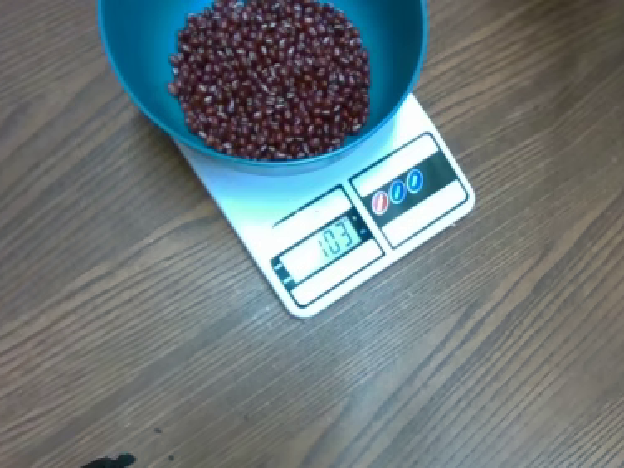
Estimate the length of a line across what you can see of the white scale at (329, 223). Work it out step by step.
Actual size ≈ 15.2 cm
Edge pixels: (240, 236), (425, 112)
Size in the image = √((425 - 240)² + (236 - 112)²) = 223 px
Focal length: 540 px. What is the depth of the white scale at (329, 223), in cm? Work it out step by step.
Depth = focal length · actual size / size in the image = 540 · 15.2 / 223 = 36.8 cm
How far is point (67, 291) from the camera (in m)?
0.342
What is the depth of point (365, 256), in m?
0.361
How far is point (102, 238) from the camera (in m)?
0.349
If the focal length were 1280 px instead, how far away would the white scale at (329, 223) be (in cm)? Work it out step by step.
Depth = focal length · actual size / size in the image = 1280 · 15.2 / 223 = 87.2 cm
